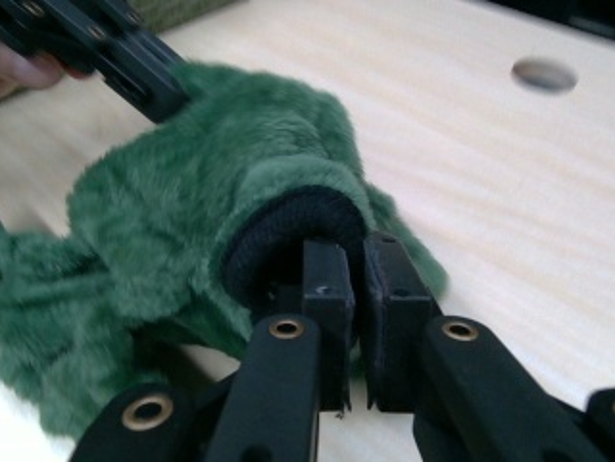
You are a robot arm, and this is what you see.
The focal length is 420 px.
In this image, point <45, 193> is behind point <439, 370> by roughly 20 cm.
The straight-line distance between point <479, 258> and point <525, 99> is 16 cm.
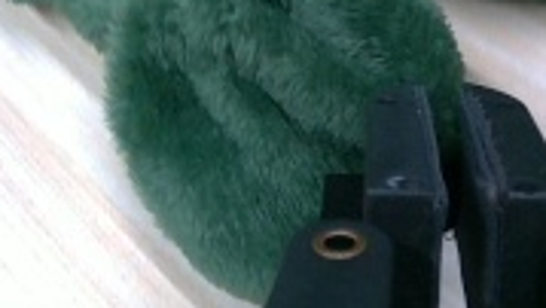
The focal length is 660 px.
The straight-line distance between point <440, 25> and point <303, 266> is 5 cm.
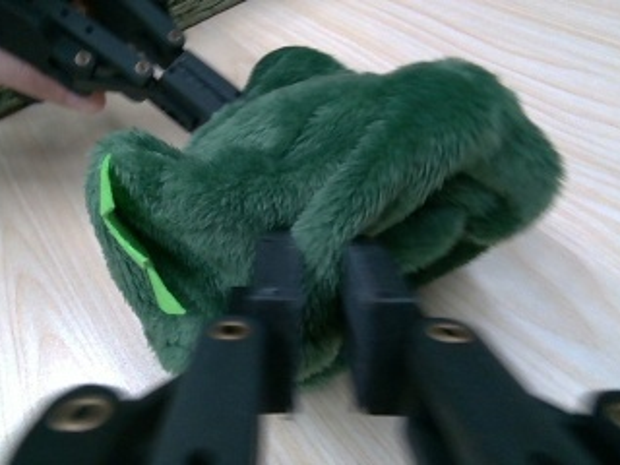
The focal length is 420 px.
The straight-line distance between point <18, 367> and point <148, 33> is 16 cm.
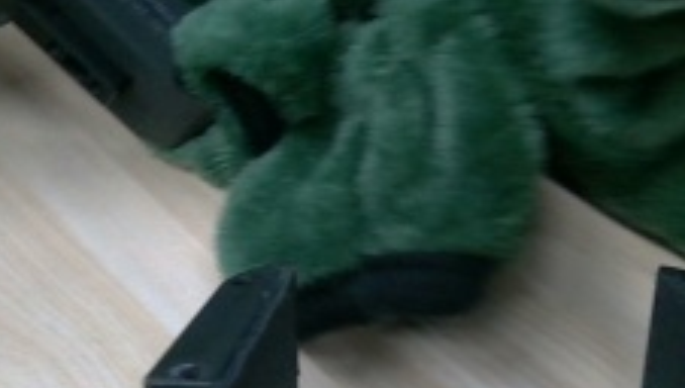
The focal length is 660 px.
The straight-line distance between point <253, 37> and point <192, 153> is 3 cm.
